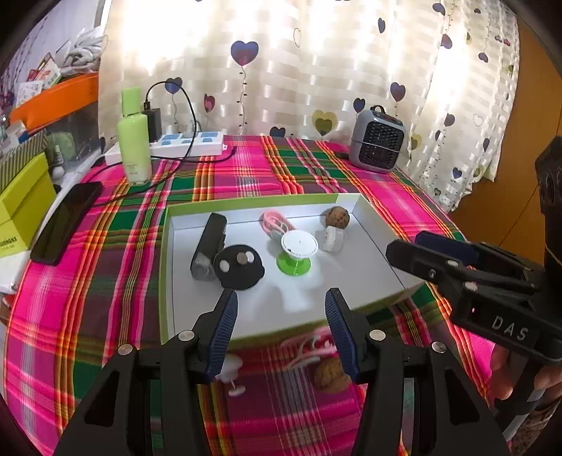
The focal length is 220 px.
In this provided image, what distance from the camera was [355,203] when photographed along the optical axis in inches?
11.19

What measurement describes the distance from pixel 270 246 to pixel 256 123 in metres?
0.388

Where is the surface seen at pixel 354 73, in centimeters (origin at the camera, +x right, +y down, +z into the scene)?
(19.3, -43.3, 42.2)

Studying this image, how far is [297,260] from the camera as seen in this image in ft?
0.662

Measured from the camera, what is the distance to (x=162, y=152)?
336 mm

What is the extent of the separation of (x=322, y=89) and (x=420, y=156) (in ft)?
1.410

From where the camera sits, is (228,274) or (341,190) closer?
(228,274)

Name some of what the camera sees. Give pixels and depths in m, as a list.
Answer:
- small white cap [332, 239]: 0.220 m
- white tray [372, 218]: 0.257 m
- black rectangular block [210, 246]: 0.184 m
- walnut [336, 218]: 0.248 m
- pink clip [272, 222]: 0.233 m
- white-topped green spool [297, 253]: 0.186 m

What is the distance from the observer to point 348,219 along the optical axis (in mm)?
256

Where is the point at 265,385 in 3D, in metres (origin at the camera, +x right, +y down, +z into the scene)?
(-0.011, 0.108, 0.132)

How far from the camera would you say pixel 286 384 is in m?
0.134

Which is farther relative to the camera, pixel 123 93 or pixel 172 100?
pixel 172 100

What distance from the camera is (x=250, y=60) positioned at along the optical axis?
35.3cm

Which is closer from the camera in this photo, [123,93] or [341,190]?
[123,93]

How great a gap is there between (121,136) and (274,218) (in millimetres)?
248

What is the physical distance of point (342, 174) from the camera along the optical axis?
1.290 feet

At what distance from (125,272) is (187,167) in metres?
0.218

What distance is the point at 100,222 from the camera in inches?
8.30
